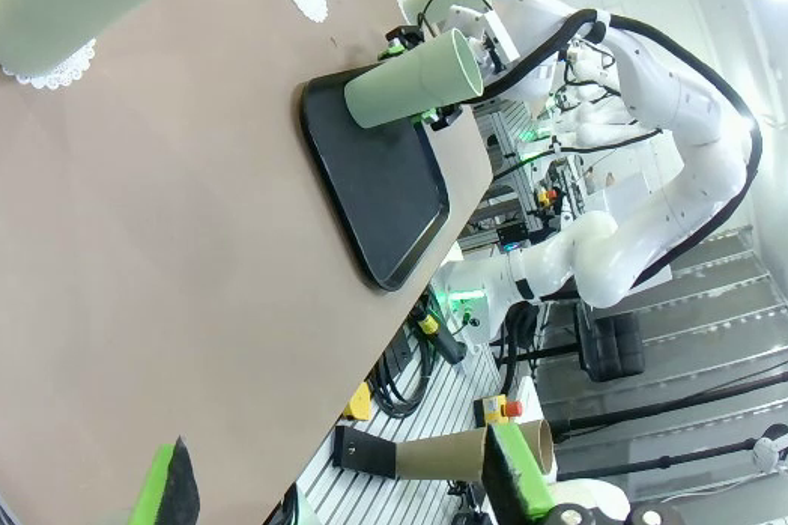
What's the depth to the black tray seen at column 382, row 175 (cm)? 70.8cm
Set the gripper width for the pale green cup seen at column 436, row 74: how wide is it (cm)? 7.3cm
The pale green cup seen at column 436, row 74, length end to end (cm)? 16.6cm
What's the distance to the pale green cup seen at column 436, row 74 from the camera position (cm)? 58.2cm
dist the black tray seen at column 382, row 175 to the pale green cup seen at column 436, row 74 (cm)? 16.7cm
